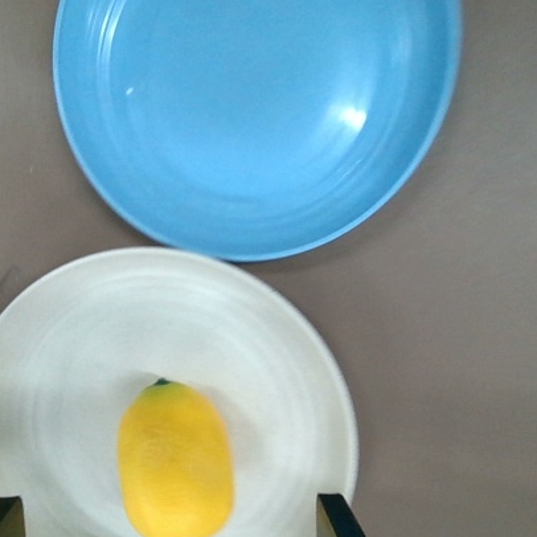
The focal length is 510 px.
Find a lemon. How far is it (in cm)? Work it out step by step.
Position in the image: (175, 463)
Endpoints: (118, 467), (231, 460)
Apparent size = sqrt((231 - 118)**2 + (467 - 460)**2) = 113 px
Real size ~ 5.9 cm
Distance = focal length * real size / apparent size = 510 * 5.9 / 113 = 26.6 cm
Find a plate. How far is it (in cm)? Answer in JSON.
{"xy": [42, 384], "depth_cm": 31.1}
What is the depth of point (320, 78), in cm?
26.8
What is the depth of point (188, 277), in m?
0.282
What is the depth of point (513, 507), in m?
0.296
